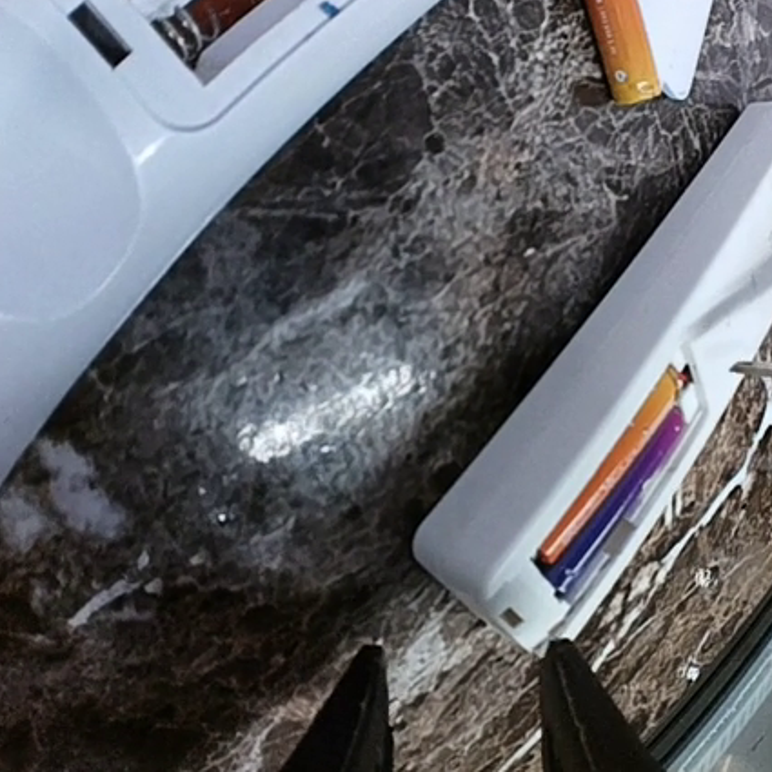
Q1. Am I to the right of the orange battery near column 620, row 31, meaning I should slide left? (yes/no)
A1. no

Q2. Up or down in the image to point at the orange battery near column 620, row 31?
A2. up

Q3. Please tell me the depth of the orange battery near column 620, row 31 as seen from the camera. No need to be exact.
A3. around 105mm

